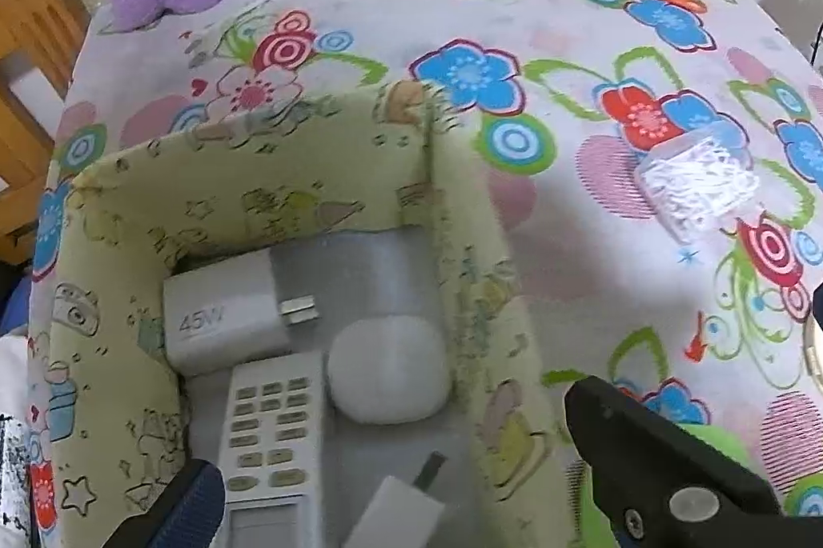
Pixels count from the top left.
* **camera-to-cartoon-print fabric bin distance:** 148 mm.
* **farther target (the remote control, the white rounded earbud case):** The white rounded earbud case.
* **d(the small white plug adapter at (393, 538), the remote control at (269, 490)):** 48 mm.
